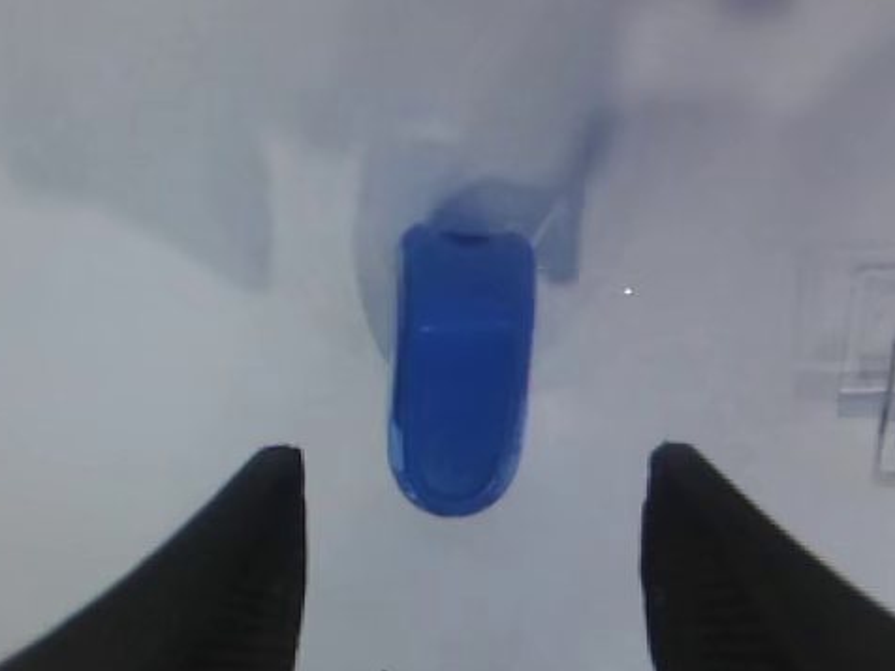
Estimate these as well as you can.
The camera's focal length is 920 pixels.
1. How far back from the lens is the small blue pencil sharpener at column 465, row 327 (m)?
0.125 meters
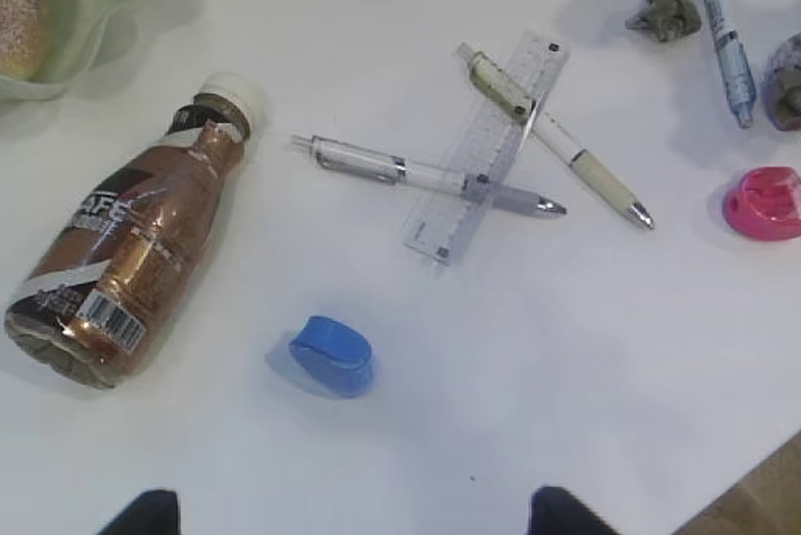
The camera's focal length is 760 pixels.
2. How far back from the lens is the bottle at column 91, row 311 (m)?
0.310 meters
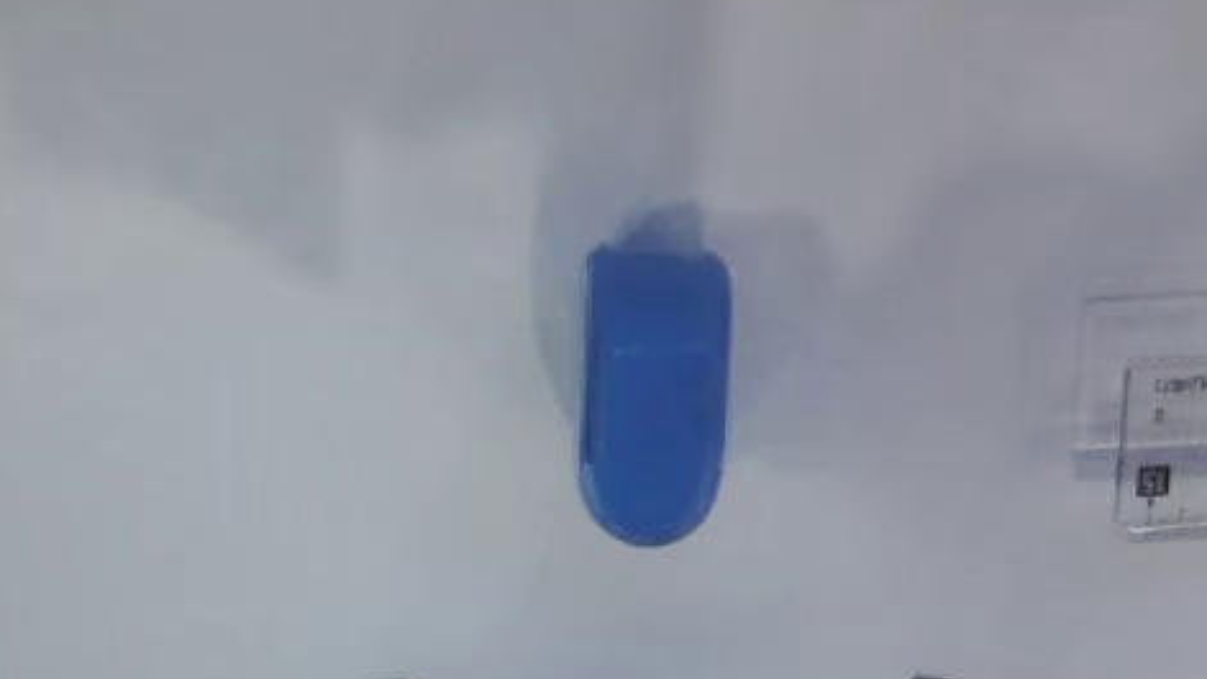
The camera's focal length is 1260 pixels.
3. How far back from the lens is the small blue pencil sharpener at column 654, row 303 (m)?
0.164 meters
